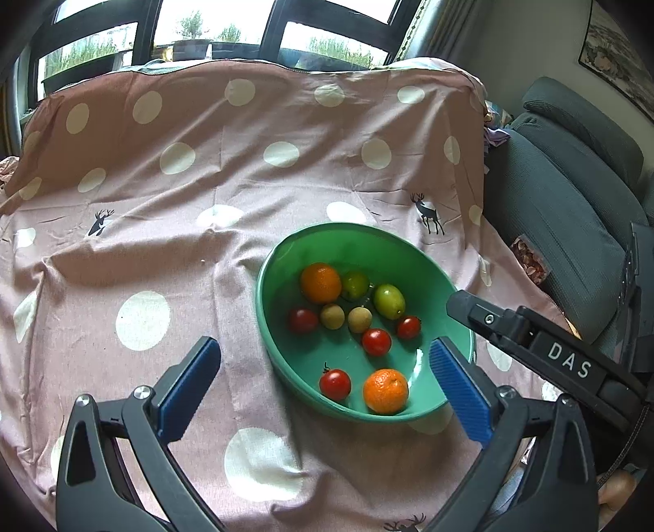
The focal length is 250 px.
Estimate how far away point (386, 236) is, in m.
0.280
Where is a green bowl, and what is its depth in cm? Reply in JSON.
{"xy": [348, 246], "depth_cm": 28.8}
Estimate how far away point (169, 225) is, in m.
0.283
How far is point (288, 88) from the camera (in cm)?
45.0
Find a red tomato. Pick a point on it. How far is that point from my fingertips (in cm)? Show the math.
Where the fingertips would meet: pixel (327, 333), depth ≈ 13.1 cm
Red tomato: pixel (375, 340), depth ≈ 24.5 cm
Ahead = object depth - fingertip depth = 24.5 - 13.1 = 11.4 cm
Right of the fingertips ≈ 4.9 cm
Down from the fingertips ≈ 3.9 cm
Straight-line distance = √(ahead² + right² + down²) = √(11.4² + 4.9² + 3.9²) = 13.0 cm
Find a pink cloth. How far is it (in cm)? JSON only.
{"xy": [121, 263], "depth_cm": 21.9}
